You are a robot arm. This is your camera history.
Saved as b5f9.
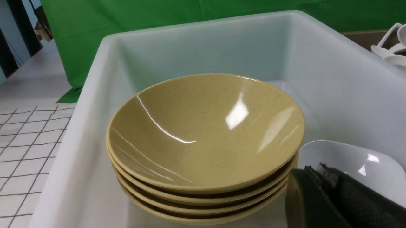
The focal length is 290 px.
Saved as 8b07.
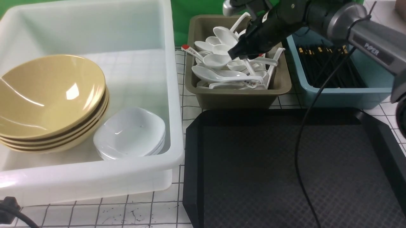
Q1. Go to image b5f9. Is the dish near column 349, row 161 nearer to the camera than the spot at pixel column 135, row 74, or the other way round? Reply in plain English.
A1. The dish near column 349, row 161 sits closer.

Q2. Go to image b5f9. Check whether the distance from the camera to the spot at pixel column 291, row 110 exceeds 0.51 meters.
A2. No

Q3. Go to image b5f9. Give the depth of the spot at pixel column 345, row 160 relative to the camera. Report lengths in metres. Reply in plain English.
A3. Around 0.365 meters.

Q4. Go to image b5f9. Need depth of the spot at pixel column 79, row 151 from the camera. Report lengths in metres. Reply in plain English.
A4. Roughly 0.286 meters.

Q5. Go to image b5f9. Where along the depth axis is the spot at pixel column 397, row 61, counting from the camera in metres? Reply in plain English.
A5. It's roughly 0.548 meters from the lens.

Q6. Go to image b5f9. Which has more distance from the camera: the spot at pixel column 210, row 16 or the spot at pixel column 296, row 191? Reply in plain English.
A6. It would be the spot at pixel column 210, row 16.

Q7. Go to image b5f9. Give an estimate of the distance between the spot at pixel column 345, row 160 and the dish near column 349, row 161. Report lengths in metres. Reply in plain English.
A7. My estimate is 0.004 meters.

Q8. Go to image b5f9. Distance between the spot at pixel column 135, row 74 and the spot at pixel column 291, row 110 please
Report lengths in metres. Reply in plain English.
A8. Roughly 0.369 meters in a straight line.

